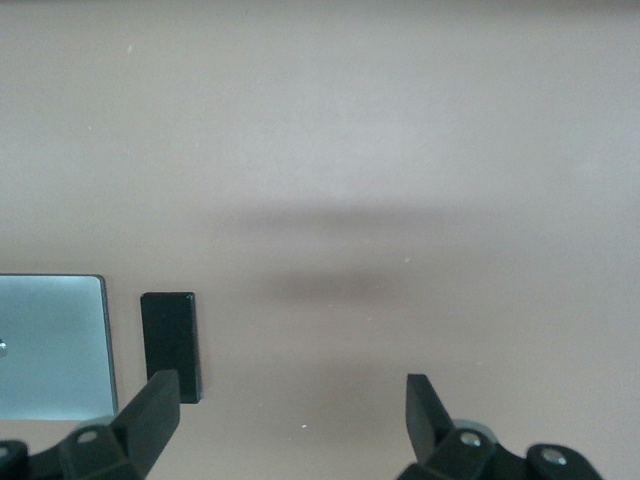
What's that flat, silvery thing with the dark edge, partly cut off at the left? It looks like a closed laptop or a tablet lying flat, though only part of it is in view.
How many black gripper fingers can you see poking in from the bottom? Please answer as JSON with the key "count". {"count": 2}
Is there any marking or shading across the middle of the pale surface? Faint, blurry dark bands
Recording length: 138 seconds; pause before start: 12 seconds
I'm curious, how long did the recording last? The recording lasted 138 seconds.
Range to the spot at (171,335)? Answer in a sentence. The photo places the spot at (171,335) at a depth of 52.7 cm.
